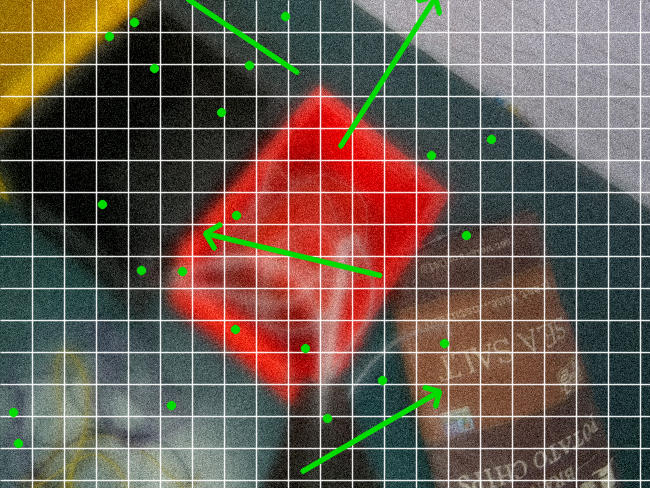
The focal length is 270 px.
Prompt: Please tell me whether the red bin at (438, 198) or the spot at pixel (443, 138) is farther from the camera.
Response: The spot at pixel (443, 138).

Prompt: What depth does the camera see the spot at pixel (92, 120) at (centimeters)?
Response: 18.9 cm.

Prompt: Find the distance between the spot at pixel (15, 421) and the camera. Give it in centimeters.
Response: 20.6 cm.

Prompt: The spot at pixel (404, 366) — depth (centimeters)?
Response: 24.6 cm.

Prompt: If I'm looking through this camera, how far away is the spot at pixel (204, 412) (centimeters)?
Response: 22.8 cm.

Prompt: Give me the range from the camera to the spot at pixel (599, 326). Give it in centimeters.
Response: 30.3 cm.

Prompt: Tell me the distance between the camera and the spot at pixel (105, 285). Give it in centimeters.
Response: 20.4 cm.

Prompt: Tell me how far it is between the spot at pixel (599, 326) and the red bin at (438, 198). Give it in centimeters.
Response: 25.9 cm.

